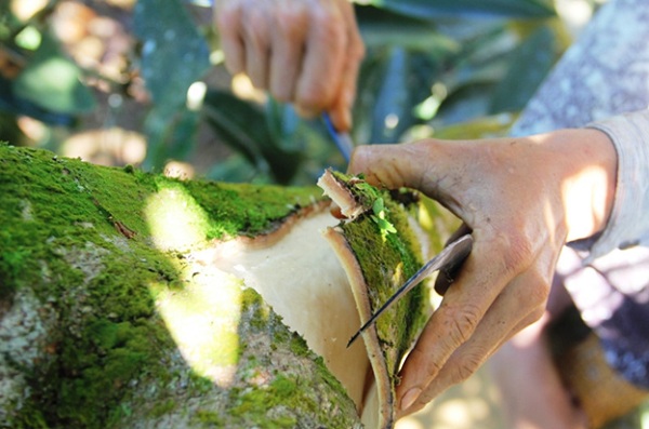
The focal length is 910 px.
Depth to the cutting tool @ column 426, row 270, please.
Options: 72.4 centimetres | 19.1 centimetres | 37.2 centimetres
37.2 centimetres
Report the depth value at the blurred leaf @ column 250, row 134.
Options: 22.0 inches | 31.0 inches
31.0 inches
